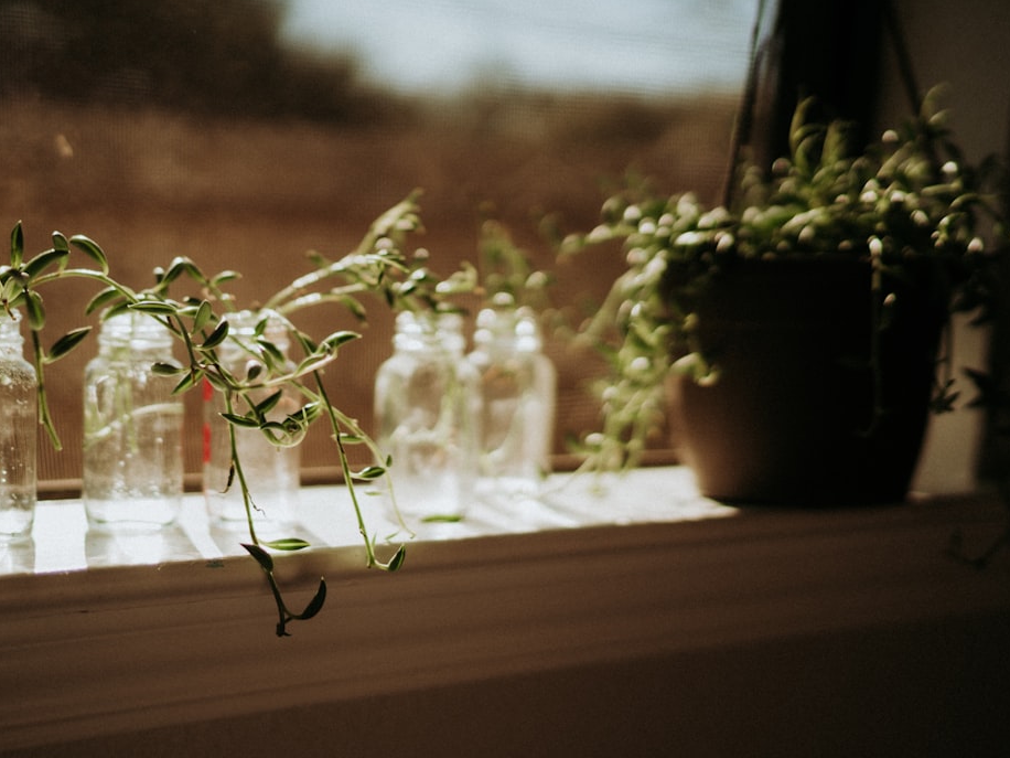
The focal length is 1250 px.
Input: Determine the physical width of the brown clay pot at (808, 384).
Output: approx. 0.146 m
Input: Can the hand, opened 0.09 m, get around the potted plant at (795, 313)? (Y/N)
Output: N
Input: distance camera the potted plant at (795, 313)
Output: approx. 0.626 m
